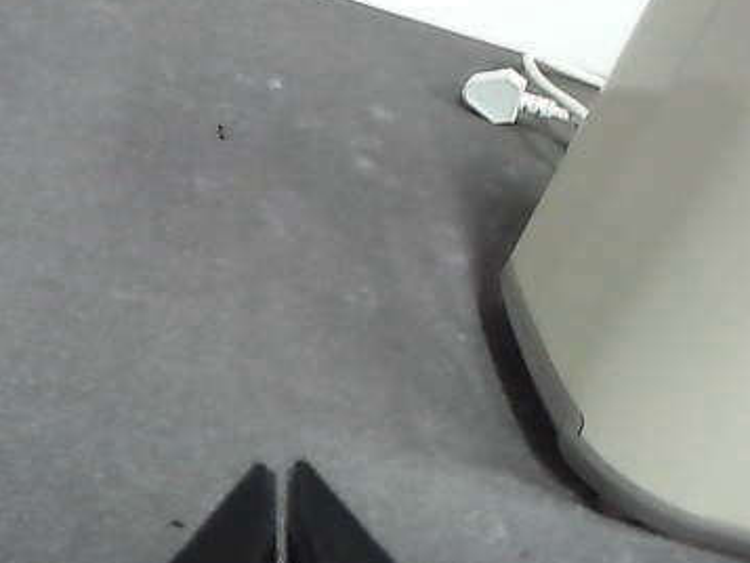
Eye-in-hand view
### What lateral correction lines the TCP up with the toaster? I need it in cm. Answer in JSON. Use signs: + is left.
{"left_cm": -12.8}

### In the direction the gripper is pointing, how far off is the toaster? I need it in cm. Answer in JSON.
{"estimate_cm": 15.2}

